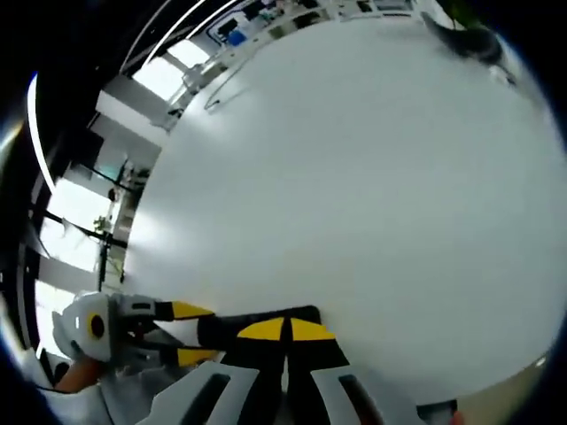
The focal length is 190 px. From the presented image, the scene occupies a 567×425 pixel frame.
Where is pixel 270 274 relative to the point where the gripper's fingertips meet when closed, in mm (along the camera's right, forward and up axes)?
(-24, 41, 14)

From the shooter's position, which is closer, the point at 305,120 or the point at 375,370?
the point at 375,370

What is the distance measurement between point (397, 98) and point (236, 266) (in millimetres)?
270

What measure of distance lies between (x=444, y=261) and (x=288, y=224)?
138 mm

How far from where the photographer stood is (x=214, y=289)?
0.661 ft

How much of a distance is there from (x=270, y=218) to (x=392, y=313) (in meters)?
0.14

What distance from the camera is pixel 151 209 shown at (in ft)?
1.49

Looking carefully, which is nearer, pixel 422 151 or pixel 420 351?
pixel 420 351

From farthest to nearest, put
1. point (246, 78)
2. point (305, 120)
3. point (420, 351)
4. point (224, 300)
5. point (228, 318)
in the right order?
point (246, 78) → point (305, 120) → point (224, 300) → point (228, 318) → point (420, 351)

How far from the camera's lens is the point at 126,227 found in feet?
5.40

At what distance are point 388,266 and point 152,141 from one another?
4832mm

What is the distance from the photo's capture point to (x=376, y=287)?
11.8cm

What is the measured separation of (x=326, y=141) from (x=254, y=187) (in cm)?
9.9

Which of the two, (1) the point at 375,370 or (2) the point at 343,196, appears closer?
(1) the point at 375,370

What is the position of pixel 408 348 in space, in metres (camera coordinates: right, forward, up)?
(0.086, 0.088, -0.083)

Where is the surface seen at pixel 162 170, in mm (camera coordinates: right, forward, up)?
(-431, 534, 207)

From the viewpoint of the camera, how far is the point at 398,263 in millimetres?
114

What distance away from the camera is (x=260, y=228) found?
193 mm

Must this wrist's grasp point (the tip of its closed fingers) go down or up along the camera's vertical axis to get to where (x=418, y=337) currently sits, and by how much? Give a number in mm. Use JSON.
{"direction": "down", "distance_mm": 19}

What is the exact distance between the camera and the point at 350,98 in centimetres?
18.5

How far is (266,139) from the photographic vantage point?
9.48 inches

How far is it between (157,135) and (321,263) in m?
4.63

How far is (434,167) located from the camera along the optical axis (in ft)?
0.37

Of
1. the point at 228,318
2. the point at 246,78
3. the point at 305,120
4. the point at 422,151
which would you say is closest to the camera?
the point at 422,151

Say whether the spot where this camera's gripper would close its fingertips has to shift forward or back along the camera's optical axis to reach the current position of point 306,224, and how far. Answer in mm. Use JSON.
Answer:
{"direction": "forward", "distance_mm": 38}

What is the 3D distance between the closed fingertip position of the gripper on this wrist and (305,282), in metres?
0.02

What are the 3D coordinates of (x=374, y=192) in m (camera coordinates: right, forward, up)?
(0.074, 0.140, 0.030)
